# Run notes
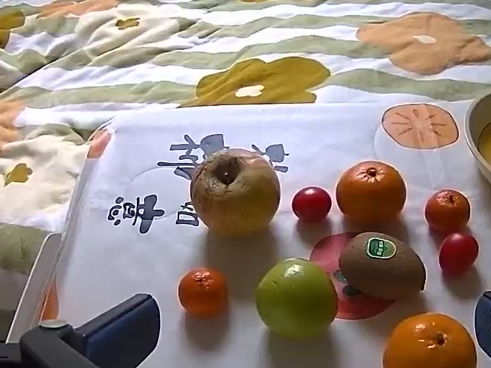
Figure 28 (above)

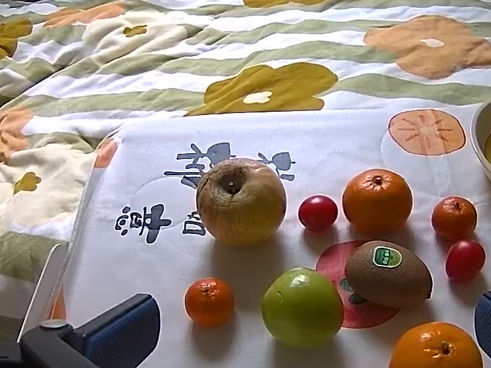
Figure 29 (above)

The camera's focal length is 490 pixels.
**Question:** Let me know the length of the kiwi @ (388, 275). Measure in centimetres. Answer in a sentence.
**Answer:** Physically, the kiwi @ (388, 275) is about 6.7 centimeters in length.

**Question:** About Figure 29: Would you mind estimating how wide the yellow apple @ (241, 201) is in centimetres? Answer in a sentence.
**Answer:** A gripper closing on the yellow apple @ (241, 201) needs an opening of about 7.2 centimeters.

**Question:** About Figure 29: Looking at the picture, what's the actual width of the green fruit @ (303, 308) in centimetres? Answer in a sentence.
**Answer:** To grasp the green fruit @ (303, 308), the gripper must open about 5.6 centimeters.

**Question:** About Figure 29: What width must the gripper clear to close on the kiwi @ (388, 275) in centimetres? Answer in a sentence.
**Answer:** The width across the kiwi @ (388, 275) works out to 4.6 centimeters.

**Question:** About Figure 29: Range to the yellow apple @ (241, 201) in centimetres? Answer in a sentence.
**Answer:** The z-distance from the camera to the yellow apple @ (241, 201) is 37.2 centimeters.

